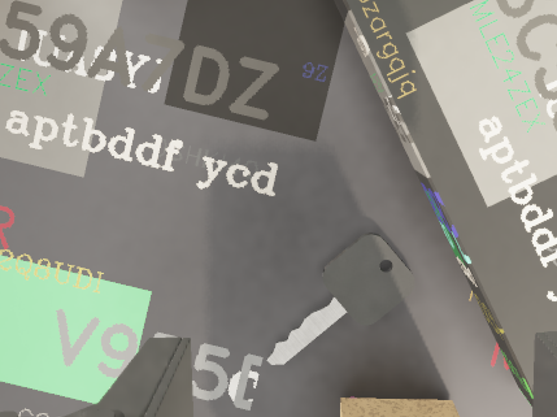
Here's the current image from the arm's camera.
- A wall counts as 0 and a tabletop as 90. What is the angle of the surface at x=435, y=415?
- around 0 deg
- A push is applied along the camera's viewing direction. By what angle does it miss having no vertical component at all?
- around 80 deg
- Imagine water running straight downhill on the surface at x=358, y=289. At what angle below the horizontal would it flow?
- around 0 deg
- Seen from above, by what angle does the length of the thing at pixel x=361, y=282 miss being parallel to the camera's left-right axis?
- around 41 deg
